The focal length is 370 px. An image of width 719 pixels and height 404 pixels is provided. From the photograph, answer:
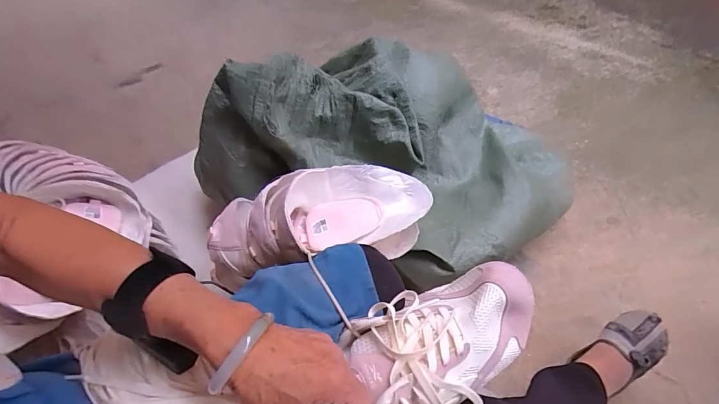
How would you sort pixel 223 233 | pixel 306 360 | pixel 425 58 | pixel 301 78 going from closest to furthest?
pixel 306 360, pixel 223 233, pixel 301 78, pixel 425 58

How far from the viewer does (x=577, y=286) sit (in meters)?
0.803

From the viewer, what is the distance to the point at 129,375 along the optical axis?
319 mm

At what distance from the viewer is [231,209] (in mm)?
629

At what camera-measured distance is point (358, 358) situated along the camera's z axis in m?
0.347

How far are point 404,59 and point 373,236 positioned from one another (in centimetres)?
44.0

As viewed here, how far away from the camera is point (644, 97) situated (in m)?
1.244

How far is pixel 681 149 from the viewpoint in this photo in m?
1.100

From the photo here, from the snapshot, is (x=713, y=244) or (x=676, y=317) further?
(x=713, y=244)

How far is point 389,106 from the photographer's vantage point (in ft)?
2.461

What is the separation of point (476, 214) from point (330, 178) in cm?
29.9

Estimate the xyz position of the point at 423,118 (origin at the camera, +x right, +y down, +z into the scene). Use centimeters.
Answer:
(14.0, -18.0, 80.2)

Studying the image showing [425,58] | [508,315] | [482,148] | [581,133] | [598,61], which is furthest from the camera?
[598,61]

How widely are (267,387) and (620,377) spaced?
0.604 m

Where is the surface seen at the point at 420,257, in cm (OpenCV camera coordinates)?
(10.9, 9.9, 65.3)

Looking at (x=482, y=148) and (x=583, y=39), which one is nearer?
(x=482, y=148)

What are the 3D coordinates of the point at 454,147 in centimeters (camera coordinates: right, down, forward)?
(21.9, -12.6, 85.2)

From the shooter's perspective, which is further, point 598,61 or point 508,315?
point 598,61

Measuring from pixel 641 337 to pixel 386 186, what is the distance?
48.1 centimetres

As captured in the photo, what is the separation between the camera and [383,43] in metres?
0.808

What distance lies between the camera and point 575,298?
786mm

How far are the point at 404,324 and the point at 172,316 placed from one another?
0.649 feet

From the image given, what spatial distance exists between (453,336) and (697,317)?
0.744 meters
